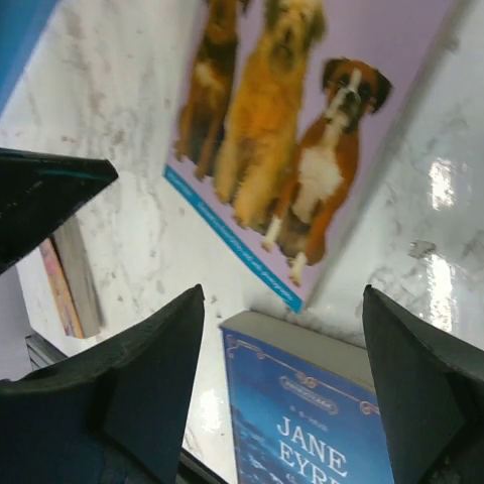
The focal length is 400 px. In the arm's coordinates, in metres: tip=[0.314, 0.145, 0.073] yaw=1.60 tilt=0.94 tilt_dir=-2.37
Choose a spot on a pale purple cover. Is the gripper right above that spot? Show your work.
Pale purple cover: pixel (388, 34)
Where the gripper would land: (369, 263)
Offset right in the image ≈ 0.012 m
Offset up in the image ≈ 0.100 m
Image right, in the arm's axes = (cos(yaw), sin(yaw)) = (cos(1.60), sin(1.60)) = (-0.029, 1.000)
Image up, in the arm's axes = (-sin(yaw), cos(yaw)) = (-1.000, -0.029)
Move = offset right × image right + offset up × image up = 0.012 × (-0.029, 1.000) + 0.100 × (-1.000, -0.029) = (-0.100, 0.009) m
Target = tip + move = (0.314, 0.145) + (-0.100, 0.009) = (0.214, 0.154) m
Length of the move = √((-0.100)² + 0.009²) = 0.100 m
Lined up (within 0.02 m)? 0.100 ≥ 0.02, so no
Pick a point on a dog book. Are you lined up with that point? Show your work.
Dog book: pixel (296, 86)
Where the gripper would land: (369, 263)
Offset right in the image ≈ -0.037 m
Offset up in the image ≈ 0.085 m
Image right, in the arm's axes = (cos(yaw), sin(yaw)) = (cos(1.60), sin(1.60)) = (-0.029, 1.000)
Image up, in the arm's axes = (-sin(yaw), cos(yaw)) = (-1.000, -0.029)
Move = offset right × image right + offset up × image up = -0.037 × (-0.029, 1.000) + 0.085 × (-1.000, -0.029) = (-0.084, -0.039) m
Target = tip + move = (0.314, 0.145) + (-0.084, -0.039) = (0.230, 0.106) m
Length of the move = √((-0.084)² + (-0.039)²) = 0.093 m
Lined up (within 0.02 m)? 0.093 ≥ 0.02, so no
